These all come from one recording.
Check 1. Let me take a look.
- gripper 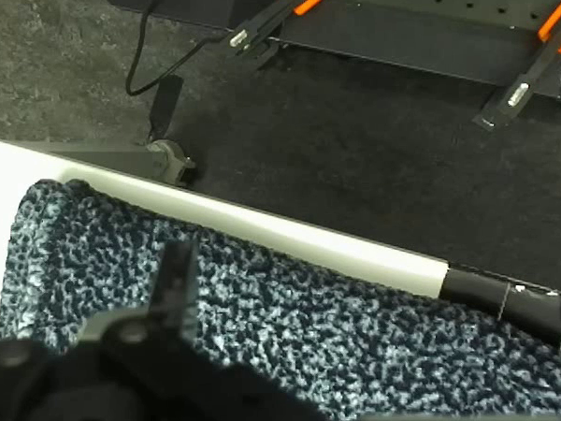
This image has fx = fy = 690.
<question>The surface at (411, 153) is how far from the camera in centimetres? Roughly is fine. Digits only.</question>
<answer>141</answer>
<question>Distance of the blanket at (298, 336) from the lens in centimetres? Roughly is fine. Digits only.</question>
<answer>56</answer>
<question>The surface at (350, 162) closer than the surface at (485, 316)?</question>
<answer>no</answer>
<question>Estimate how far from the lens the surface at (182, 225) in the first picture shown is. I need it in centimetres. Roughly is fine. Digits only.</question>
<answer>60</answer>
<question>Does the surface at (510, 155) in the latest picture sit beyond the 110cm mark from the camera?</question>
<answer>yes</answer>
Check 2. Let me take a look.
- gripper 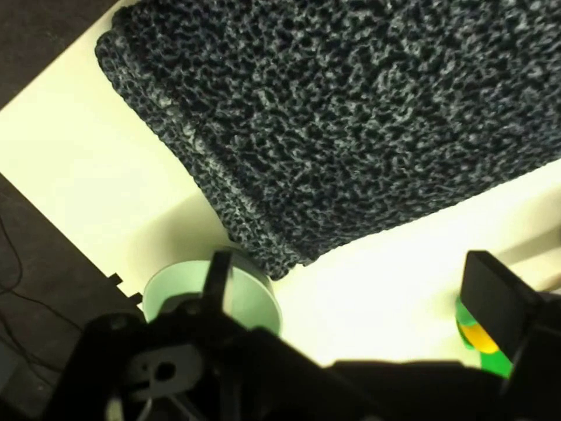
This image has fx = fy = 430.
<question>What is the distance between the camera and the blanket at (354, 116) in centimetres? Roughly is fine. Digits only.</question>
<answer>39</answer>
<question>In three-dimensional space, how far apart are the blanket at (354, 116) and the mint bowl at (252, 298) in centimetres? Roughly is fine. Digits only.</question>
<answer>25</answer>
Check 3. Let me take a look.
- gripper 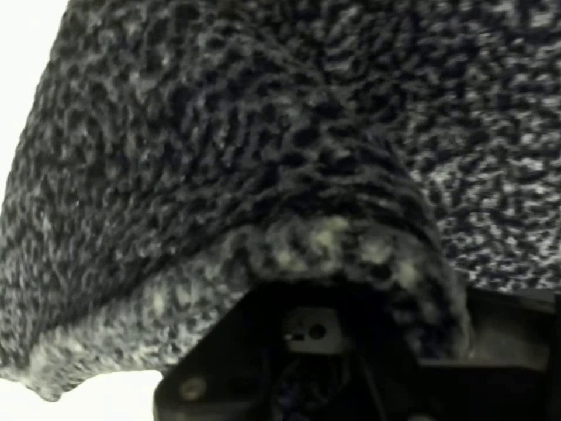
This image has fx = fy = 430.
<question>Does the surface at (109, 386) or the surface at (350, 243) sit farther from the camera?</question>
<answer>surface at (109, 386)</answer>
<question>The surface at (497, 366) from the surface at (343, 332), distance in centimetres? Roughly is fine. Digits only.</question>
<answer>3</answer>
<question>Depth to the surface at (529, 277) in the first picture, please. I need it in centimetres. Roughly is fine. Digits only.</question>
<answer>139</answer>
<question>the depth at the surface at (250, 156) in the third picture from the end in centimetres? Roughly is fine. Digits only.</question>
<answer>148</answer>
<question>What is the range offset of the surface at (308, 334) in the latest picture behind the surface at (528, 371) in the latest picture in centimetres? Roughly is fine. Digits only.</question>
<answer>4</answer>
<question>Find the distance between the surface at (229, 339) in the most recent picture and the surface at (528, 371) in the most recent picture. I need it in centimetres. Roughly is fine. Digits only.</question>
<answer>6</answer>
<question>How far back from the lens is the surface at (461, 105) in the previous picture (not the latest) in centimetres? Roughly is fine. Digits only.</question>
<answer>38</answer>
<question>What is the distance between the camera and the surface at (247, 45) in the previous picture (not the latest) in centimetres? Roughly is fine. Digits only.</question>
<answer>37</answer>
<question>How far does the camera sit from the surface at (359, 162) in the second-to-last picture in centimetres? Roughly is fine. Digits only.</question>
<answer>42</answer>
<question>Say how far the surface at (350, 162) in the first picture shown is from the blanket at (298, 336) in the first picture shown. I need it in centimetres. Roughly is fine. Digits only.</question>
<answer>91</answer>
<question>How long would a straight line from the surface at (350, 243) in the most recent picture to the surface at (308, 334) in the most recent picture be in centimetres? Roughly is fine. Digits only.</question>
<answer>3</answer>
